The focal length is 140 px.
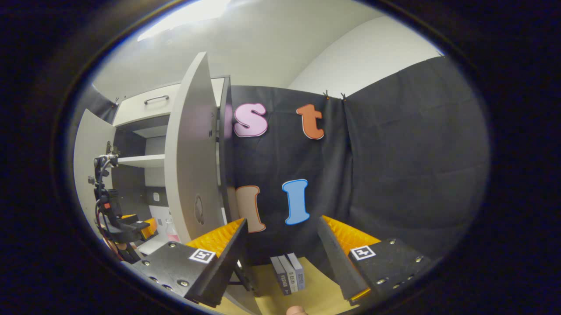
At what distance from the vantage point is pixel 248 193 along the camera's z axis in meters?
0.667

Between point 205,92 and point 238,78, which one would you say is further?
point 238,78

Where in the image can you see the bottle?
[171,229]

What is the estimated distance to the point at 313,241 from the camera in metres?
0.721

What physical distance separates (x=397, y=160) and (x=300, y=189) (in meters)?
0.562

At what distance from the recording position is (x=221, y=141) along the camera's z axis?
0.344 metres

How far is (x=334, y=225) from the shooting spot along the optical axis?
11.7 centimetres

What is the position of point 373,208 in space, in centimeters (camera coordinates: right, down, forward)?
(54.1, 32.0, 61.6)

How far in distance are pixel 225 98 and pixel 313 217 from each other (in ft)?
2.625

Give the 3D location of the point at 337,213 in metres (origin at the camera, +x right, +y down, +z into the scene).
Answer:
(0.368, 0.383, 0.757)

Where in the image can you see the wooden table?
(315,292)

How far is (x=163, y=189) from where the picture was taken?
495 millimetres

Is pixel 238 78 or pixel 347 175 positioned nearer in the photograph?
pixel 347 175

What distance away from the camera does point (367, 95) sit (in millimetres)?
660

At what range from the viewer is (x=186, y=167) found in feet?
0.475

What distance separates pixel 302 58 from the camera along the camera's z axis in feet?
3.951

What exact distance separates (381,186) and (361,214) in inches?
9.50

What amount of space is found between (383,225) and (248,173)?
827mm

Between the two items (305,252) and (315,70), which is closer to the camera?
(305,252)
